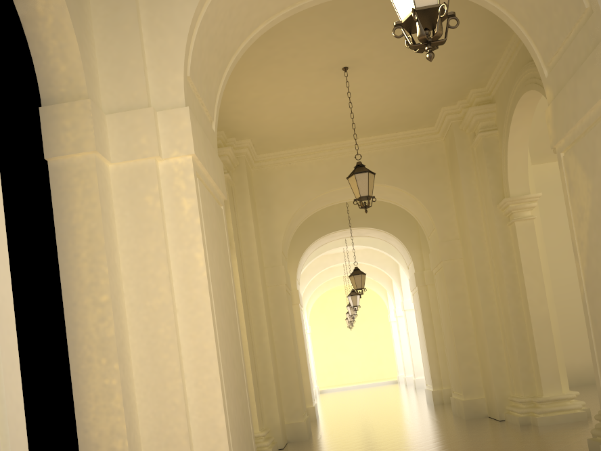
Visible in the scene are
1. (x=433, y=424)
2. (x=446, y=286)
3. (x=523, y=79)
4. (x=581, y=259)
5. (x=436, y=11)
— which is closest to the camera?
(x=436, y=11)

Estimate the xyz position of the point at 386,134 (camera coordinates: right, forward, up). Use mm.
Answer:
(1940, 13980, 2020)

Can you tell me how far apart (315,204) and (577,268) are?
891 centimetres

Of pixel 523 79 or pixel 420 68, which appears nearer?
pixel 523 79

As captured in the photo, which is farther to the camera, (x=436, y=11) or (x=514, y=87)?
(x=514, y=87)

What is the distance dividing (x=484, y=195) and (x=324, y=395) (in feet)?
66.7

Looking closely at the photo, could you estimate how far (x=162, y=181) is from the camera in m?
5.28

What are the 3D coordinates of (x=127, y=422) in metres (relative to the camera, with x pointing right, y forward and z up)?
(-1.36, 4.48, -1.54)

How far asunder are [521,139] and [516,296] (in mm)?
2898

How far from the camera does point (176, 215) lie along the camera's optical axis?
17.1ft

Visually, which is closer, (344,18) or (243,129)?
(344,18)

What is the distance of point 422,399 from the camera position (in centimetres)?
1933

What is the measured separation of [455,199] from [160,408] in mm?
10168

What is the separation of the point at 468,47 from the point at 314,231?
8691mm

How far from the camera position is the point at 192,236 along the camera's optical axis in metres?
5.15

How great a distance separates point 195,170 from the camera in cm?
538

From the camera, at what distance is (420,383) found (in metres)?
25.7

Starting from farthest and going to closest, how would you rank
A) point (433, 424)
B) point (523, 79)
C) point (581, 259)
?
point (433, 424)
point (523, 79)
point (581, 259)

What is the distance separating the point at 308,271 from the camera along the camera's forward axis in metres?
27.3

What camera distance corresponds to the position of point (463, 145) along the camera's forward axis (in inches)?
510

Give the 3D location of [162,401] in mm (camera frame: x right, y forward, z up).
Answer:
(-1150, 4748, -1444)

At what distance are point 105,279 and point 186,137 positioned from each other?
4.70 ft

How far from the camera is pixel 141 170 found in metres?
5.20
